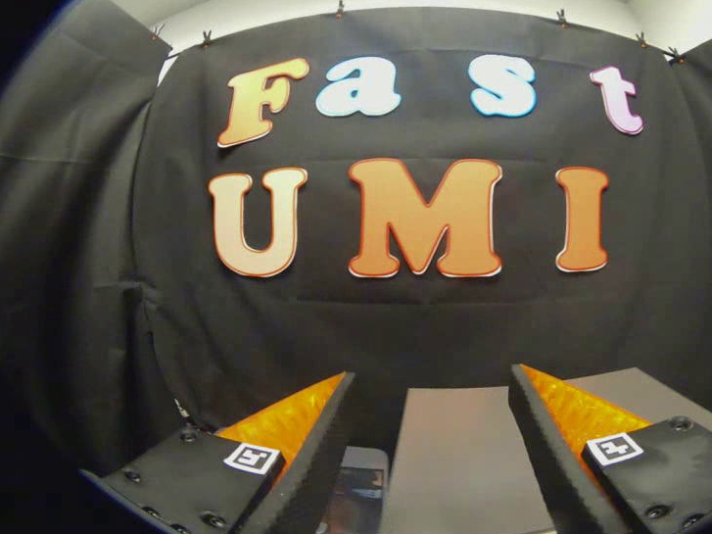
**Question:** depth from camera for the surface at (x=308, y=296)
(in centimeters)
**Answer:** around 83.4 cm

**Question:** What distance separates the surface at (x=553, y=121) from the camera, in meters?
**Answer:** around 0.667 m

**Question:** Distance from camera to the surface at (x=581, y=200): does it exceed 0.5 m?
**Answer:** yes

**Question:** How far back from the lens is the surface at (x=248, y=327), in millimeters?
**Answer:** around 908 mm

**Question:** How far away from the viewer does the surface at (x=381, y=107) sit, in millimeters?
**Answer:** around 780 mm

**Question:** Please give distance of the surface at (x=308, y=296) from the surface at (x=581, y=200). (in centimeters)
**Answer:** around 77.5 cm

